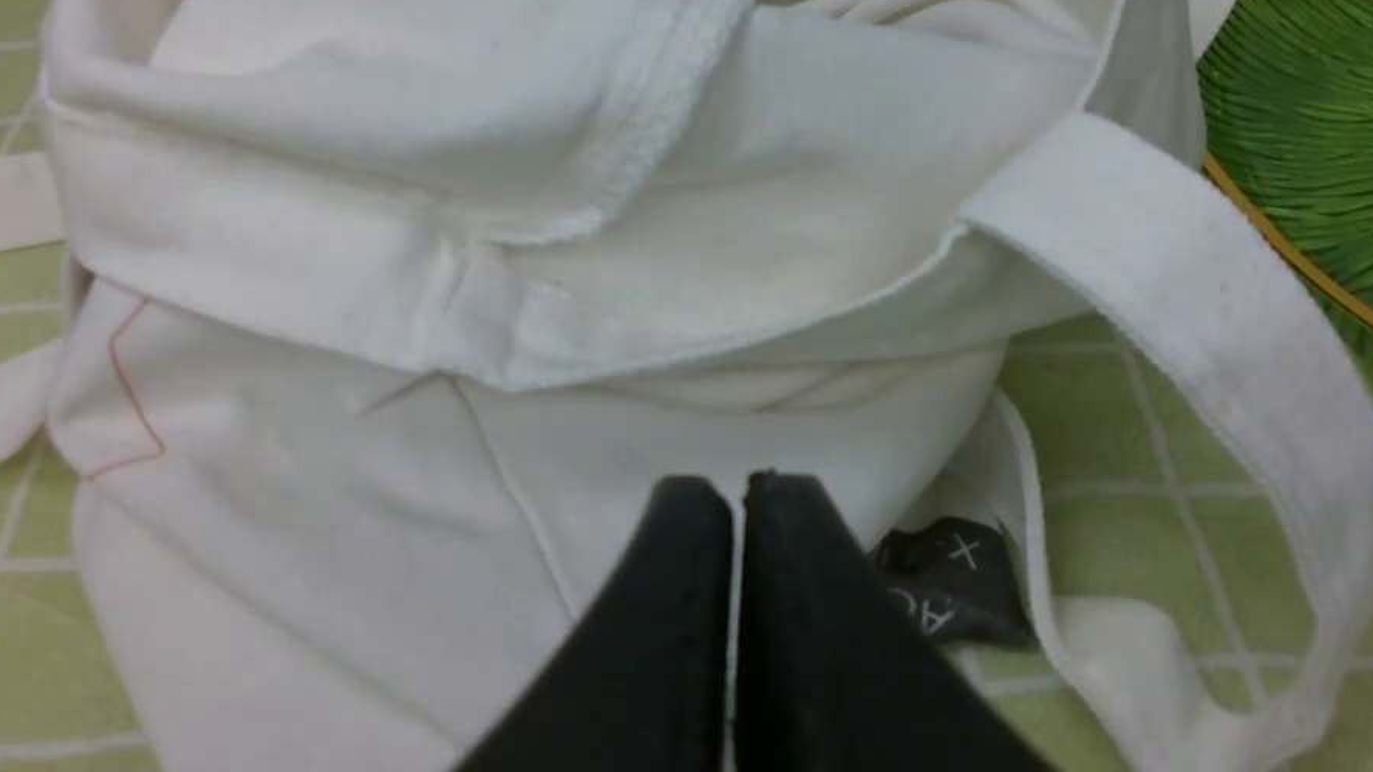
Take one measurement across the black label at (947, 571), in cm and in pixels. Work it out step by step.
Actual size ≈ 2.2 cm
Opposite edges: (934, 521), (967, 642)
Size in pixels = √((967 − 934)² + (642 − 521)²) = 125 px
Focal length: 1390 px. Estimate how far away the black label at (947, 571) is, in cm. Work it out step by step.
Distance from the camera = focal length × actual size ÷ size in pixels = 1390 × 2.2 ÷ 125 = 24.5 cm
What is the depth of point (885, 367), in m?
0.22
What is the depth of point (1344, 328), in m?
0.28
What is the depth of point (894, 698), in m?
0.08
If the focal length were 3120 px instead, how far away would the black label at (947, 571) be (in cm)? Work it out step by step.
Distance from the camera = focal length × actual size ÷ size in pixels = 3120 × 2.2 ÷ 125 = 54.9 cm
